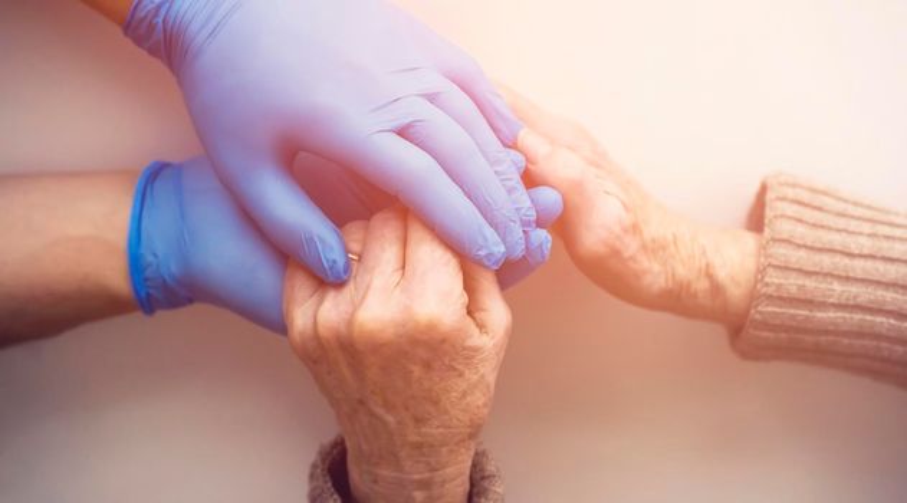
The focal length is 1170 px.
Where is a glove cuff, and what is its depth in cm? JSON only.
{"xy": [155, 240], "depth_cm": 59.0}
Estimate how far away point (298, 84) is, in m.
0.528
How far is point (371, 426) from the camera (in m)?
0.539
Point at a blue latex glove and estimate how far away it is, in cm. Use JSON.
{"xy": [236, 247], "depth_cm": 57.3}
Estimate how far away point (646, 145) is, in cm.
65.9
